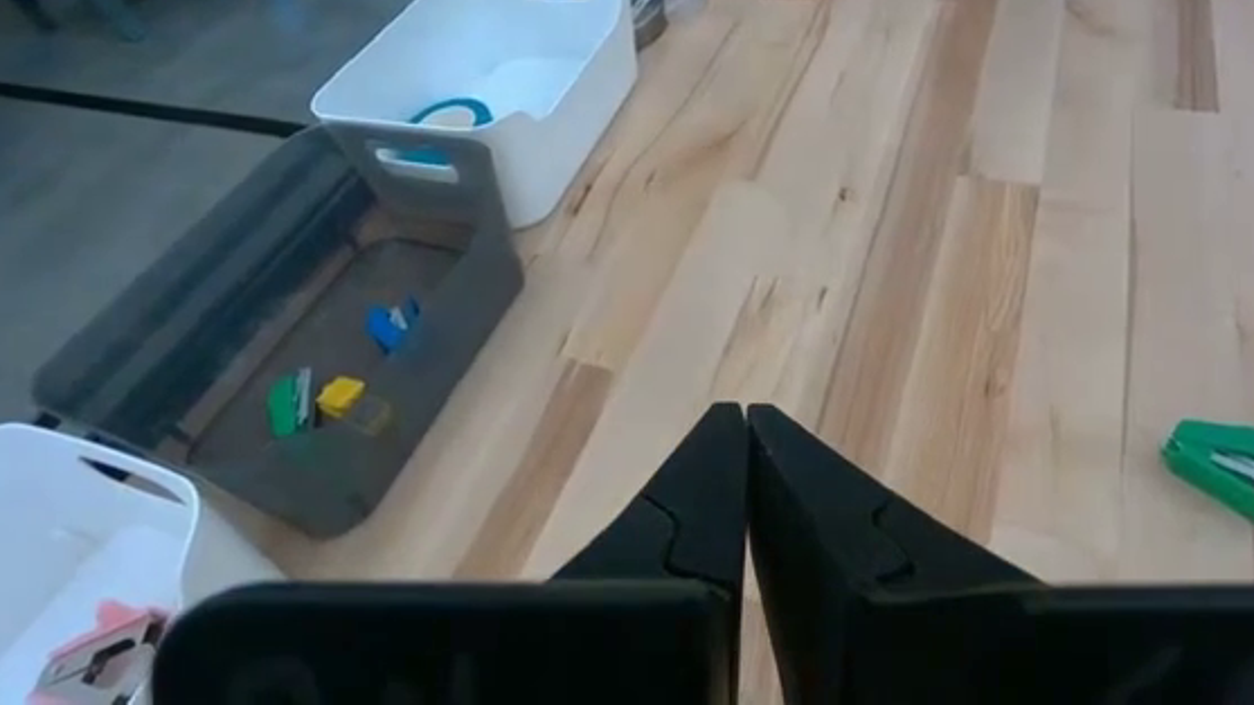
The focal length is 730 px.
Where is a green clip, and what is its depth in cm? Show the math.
Position in the image: (1228, 458)
Opposite edges: (1208, 495), (1251, 425)
Span in the image = √((1251 − 1208)² + (495 − 425)²) = 82 px
Real span ≈ 3.1 cm
Distance = focal length × real span / span in the image = 730 × 3.1 / 82 = 27.6 cm
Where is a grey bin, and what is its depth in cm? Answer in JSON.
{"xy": [332, 239], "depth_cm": 44.5}
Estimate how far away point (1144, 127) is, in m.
0.413
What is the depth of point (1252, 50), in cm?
43.9
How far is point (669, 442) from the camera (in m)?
0.332
